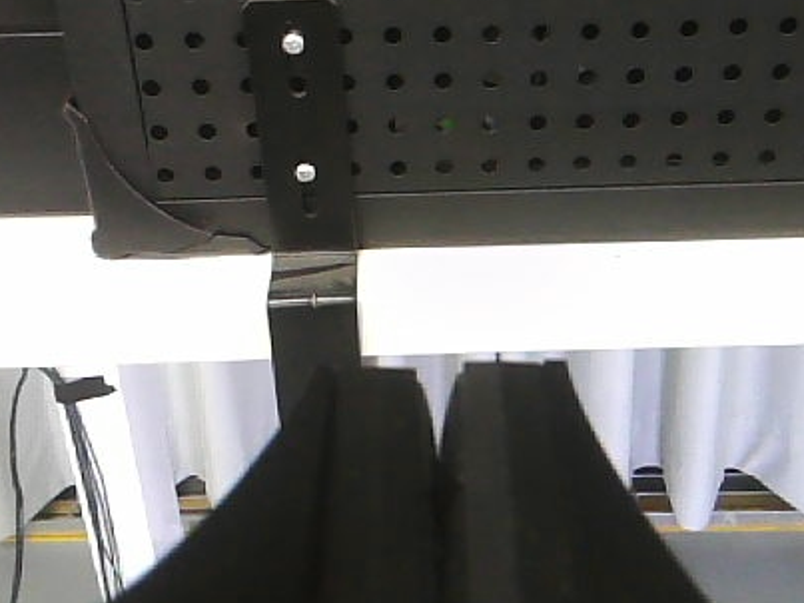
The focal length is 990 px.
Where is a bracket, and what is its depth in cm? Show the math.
Pixel: (294, 32)
Edge pixels: (269, 208), (353, 201)
Span in the image = √((353 − 269)² + (208 − 201)²) = 84 px
Real span ≈ 2.9 cm
Distance = focal length × real span ÷ span in the image = 990 × 2.9 ÷ 84 = 34.2 cm
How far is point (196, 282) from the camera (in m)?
0.353
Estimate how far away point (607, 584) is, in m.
0.074
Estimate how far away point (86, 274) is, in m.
0.355
